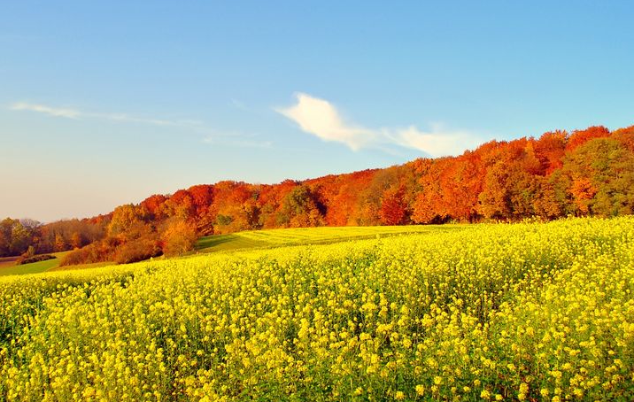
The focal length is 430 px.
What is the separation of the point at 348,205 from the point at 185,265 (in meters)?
48.8

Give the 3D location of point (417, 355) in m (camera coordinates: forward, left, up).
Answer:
(5.53, -1.28, -2.00)

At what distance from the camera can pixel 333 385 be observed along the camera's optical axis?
479 centimetres

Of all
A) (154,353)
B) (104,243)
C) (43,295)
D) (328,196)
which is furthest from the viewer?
(328,196)

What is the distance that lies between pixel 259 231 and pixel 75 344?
47099mm

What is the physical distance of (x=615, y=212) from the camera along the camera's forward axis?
40.8m

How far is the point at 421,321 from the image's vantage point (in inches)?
301

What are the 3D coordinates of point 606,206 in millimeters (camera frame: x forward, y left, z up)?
(41503, -26367, -661)

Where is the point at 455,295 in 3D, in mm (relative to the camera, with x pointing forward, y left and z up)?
(9979, -3142, -2180)

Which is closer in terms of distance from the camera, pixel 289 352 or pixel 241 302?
pixel 289 352

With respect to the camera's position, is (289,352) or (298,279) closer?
(289,352)

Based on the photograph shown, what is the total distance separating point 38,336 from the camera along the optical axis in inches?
330

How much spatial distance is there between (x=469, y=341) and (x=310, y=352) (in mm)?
2190

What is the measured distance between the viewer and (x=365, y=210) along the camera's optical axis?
58.8 meters

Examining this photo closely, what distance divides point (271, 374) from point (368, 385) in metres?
1.32

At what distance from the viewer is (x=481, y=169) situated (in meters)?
51.0

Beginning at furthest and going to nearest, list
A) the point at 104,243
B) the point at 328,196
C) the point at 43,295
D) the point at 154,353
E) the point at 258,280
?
the point at 328,196
the point at 104,243
the point at 43,295
the point at 258,280
the point at 154,353

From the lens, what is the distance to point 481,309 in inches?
375

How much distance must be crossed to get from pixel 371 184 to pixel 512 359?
5665 cm

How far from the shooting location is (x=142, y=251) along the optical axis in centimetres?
4172

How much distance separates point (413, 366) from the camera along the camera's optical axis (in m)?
5.21

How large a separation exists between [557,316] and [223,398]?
17.3 feet

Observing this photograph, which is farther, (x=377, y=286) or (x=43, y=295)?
(x=43, y=295)
